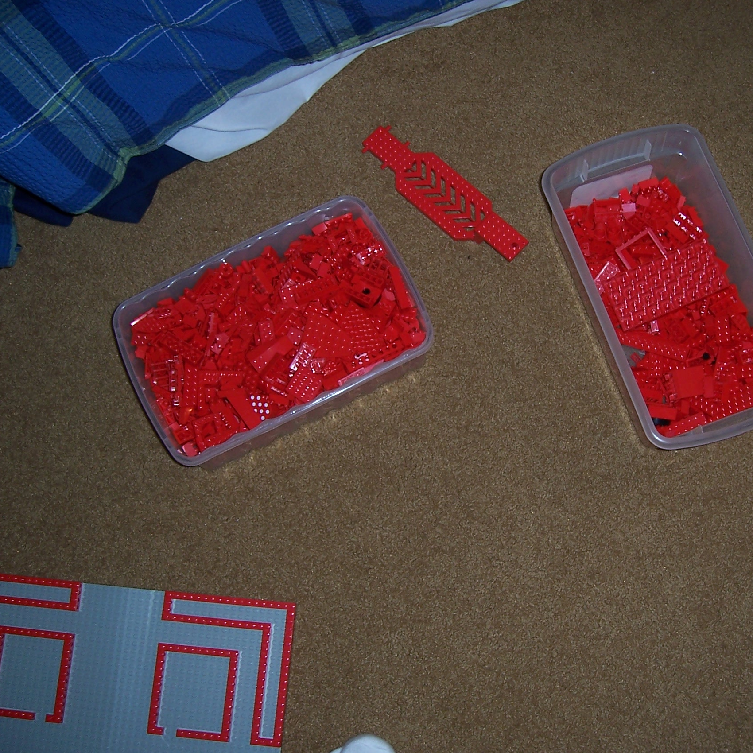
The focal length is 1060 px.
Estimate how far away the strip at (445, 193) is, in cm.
125.9
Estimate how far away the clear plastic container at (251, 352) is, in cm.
117.3
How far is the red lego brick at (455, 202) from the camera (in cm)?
125.9
